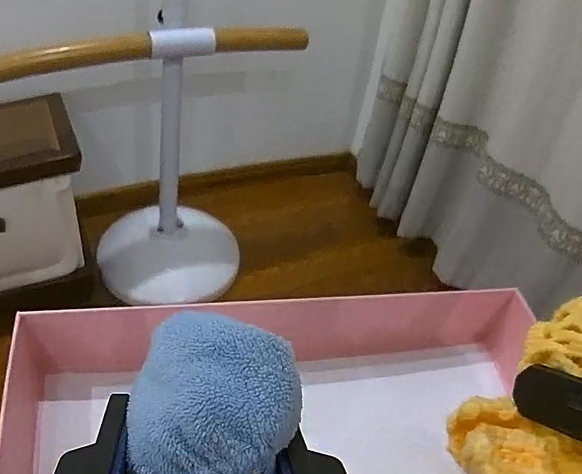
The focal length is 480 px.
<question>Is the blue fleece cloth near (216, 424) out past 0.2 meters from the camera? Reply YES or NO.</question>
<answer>NO</answer>
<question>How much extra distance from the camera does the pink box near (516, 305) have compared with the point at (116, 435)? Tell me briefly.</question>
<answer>0.245 meters more distance.</answer>
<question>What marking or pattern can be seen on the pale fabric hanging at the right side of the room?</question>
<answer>The fabric has a decorative patterned band running across it.</answer>
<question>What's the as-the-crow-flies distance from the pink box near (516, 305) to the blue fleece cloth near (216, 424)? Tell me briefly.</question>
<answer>About 0.307 meters apart.</answer>
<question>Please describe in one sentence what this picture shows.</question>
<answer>A gripper holds a bunched blue cloth over a pink box with a white interior base, with a fuzzy yellow item at the right and a wooden bar on a white stand, a curtain and a wooden floor in the background.</answer>
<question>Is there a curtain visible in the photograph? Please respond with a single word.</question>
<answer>Yes</answer>
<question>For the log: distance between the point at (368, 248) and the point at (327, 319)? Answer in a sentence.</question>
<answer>It comes to 1.166 meters.</answer>
